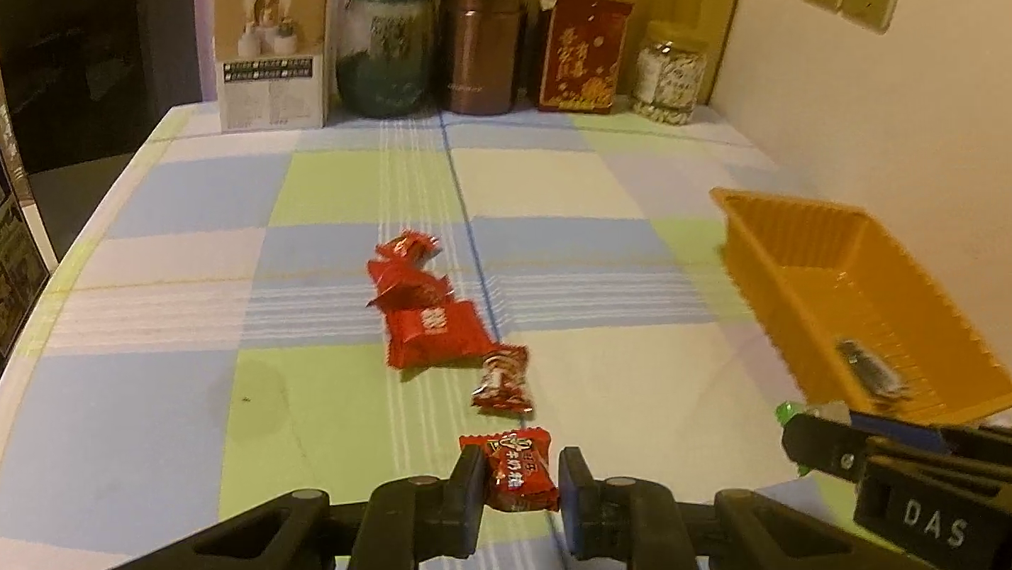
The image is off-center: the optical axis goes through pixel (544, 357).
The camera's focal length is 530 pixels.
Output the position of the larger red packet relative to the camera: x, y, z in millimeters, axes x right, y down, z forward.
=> (-53, 3, 324)
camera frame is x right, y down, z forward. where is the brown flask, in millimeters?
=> (-49, -351, 579)
